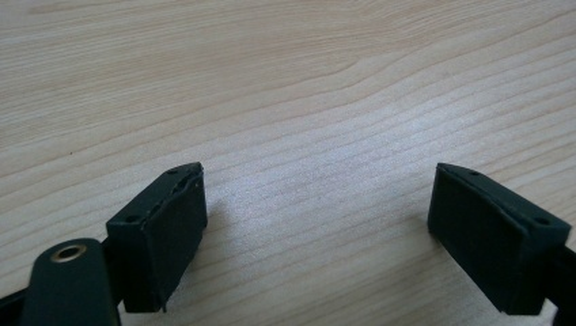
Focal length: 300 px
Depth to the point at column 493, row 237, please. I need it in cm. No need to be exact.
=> 7 cm.
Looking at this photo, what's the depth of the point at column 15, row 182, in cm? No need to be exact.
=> 11 cm.
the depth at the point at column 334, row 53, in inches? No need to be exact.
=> 6 in.
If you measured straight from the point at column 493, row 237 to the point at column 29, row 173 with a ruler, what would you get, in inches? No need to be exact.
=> 6 in.
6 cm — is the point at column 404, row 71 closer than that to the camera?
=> No.
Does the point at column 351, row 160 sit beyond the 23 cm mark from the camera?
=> No.
